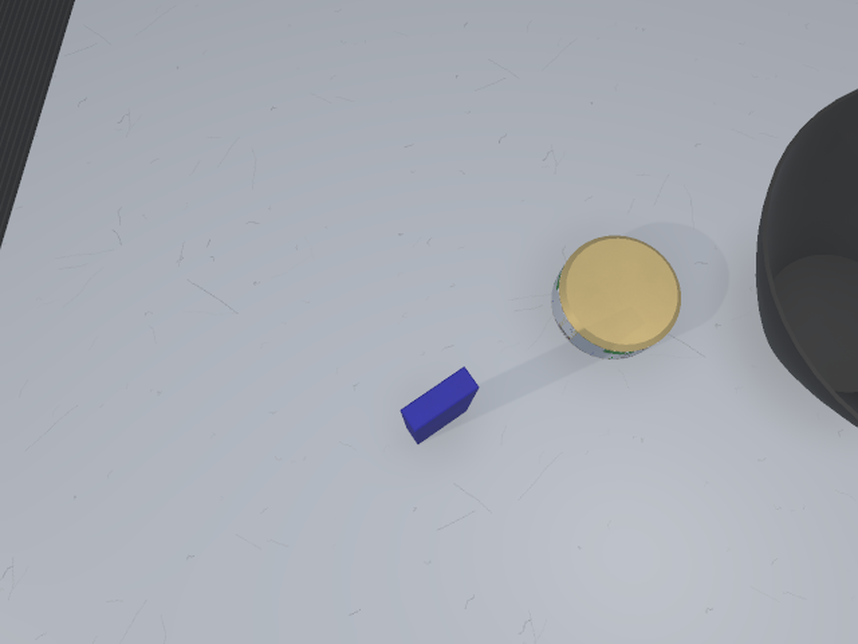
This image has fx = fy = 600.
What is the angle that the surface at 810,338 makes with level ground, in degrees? 0
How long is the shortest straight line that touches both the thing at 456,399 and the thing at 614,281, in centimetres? 9.0
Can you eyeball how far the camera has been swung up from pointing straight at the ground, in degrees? 15
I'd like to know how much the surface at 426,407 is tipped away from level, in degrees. 0
